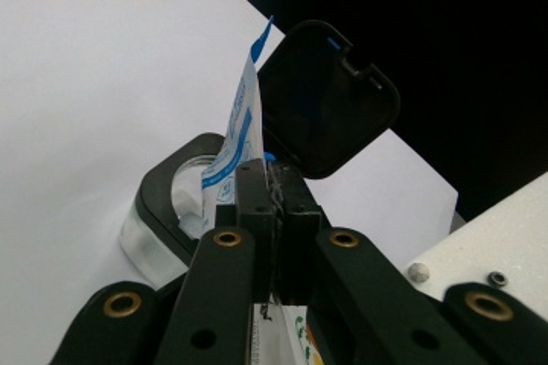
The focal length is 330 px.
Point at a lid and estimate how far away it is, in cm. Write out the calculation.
Position in the image: (329, 95)
Edges: (268, 150), (363, 55)
Apparent size = √((363 - 268)² + (150 - 55)²) = 134 px
True size ≈ 7.5 cm
Depth = focal length × true size / apparent size = 330 × 7.5 / 134 = 18.5 cm
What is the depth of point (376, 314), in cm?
5.4
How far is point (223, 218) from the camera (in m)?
0.09
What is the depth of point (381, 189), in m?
0.38
